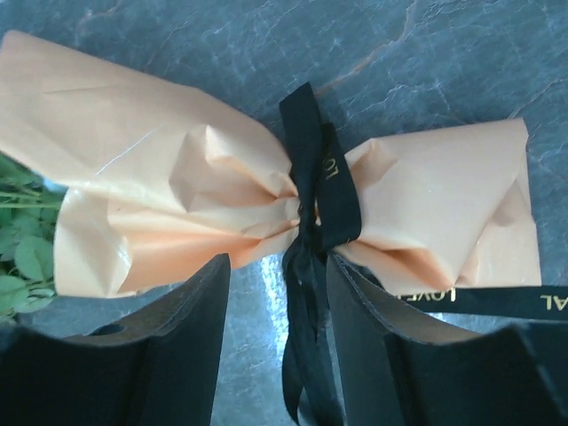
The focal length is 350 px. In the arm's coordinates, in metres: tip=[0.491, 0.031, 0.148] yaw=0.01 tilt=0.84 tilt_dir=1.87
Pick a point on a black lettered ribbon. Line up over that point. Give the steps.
Black lettered ribbon: pixel (320, 170)
Where the gripper would land: (316, 237)
Error right in the image ≈ 0.000 m
Error up in the image ≈ 0.043 m
Image right, in the arm's axes = (cos(yaw), sin(yaw)) = (cos(0.01), sin(0.01)) = (1.000, 0.010)
Image up, in the arm's axes = (-sin(yaw), cos(yaw)) = (-0.010, 1.000)
Move = error right × image right + error up × image up = 0.000 × (1.000, 0.010) + 0.043 × (-0.010, 1.000) = (0.000, 0.043) m
Target = tip + move = (0.491, 0.031) + (0.000, 0.043) = (0.491, 0.074) m
Length of the move = √(0.000² + 0.043²) = 0.043 m
Lined up already (within 0.02 m)? 0.043 ≥ 0.02, so no
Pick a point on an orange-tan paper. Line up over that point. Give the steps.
Orange-tan paper: pixel (178, 181)
Where the gripper would land: (316, 237)
Error right in the image ≈ -0.077 m
Error up in the image ≈ 0.037 m
Image right, in the arm's axes = (cos(yaw), sin(yaw)) = (cos(0.01), sin(0.01)) = (1.000, 0.010)
Image up, in the arm's axes = (-sin(yaw), cos(yaw)) = (-0.010, 1.000)
Move = error right × image right + error up × image up = -0.077 × (1.000, 0.010) + 0.037 × (-0.010, 1.000) = (-0.077, 0.036) m
Target = tip + move = (0.491, 0.031) + (-0.077, 0.036) = (0.414, 0.067) m
Length of the move = √((-0.077)² + 0.036²) = 0.085 m
Lined up already (within 0.02 m)? 0.085 ≥ 0.02, so no
